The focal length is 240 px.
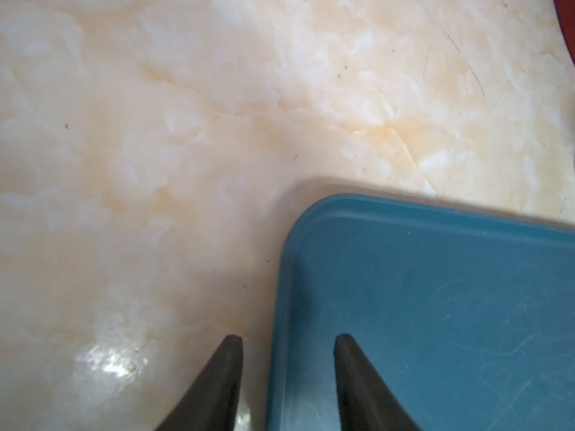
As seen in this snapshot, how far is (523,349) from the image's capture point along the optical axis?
0.148 metres

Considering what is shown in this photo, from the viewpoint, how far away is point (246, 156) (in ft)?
0.386

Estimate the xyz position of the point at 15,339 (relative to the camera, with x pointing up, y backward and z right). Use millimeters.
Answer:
(-42, -86, -98)

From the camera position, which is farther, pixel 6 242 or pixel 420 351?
pixel 420 351

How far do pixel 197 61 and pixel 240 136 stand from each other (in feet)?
0.130

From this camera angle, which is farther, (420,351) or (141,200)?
(420,351)

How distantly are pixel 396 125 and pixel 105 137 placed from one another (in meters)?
0.151

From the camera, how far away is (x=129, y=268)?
0.099 metres

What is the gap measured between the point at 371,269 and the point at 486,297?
0.079 metres

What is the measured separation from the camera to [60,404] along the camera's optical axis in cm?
8.8

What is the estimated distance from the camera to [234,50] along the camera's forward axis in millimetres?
122

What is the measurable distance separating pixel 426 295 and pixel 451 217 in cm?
4.6

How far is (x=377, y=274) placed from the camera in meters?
0.128

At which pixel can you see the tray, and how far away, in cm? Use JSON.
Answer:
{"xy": [460, 298], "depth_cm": 14.0}

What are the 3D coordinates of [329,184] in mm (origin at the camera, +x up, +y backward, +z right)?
(15, -129, 23)

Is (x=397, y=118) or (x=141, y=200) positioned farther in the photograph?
(x=397, y=118)

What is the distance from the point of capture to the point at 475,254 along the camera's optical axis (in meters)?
0.147

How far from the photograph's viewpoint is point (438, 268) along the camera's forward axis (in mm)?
139
